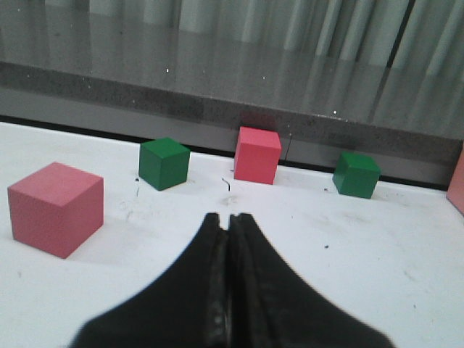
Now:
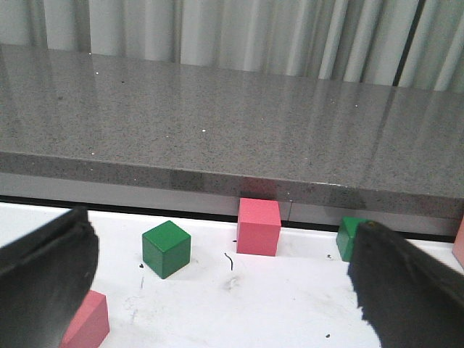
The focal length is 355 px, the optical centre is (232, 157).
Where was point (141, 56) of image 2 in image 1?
[140, 19]
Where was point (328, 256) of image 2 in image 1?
[325, 189]
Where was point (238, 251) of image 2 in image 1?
[235, 177]
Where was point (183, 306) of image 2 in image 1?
[179, 212]
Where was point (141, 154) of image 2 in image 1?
[141, 78]
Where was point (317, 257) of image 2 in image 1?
[314, 189]
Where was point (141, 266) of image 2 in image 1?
[137, 180]
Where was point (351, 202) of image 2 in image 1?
[351, 139]
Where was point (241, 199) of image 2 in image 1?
[241, 128]
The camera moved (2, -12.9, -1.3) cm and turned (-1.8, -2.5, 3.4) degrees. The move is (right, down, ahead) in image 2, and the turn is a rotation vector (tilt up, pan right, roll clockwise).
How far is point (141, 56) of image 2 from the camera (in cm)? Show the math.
Same point in image 1: (140, 19)
Lens distortion: small
Corrected for the turn = (140, 19) rotated by (1.8, 2.5, -3.4) degrees = (147, 13)
Shift in y = 13 - 56 = -43 px
Pixels from centre = 13 - 157 = -144 px
Depth = (focal length * move down - pixels from centre * move ahead) / shift = (355 * (-12.9) - (-144) * (-1.3)) / (-43) = (-4579.5 - 187.2) / (-43) = -4766.7 / (-43) = 110.9 cm
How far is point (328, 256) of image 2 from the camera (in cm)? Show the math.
Same point in image 1: (325, 189)
Lens distortion: small
Corrected for the turn = (325, 189) rotated by (1.8, 2.5, -3.4) degrees = (343, 172)
Shift in y = 172 - 256 = -84 px
Pixels from centre = 172 - 157 = 15 px
Depth = (focal length * move down - pixels from centre * move ahead) / shift = (355 * (-12.9) - 15 * (-1.3)) / (-84) = (-4579.5 - (-19.5)) / (-84) = -4560 / (-84) = 54.3 cm
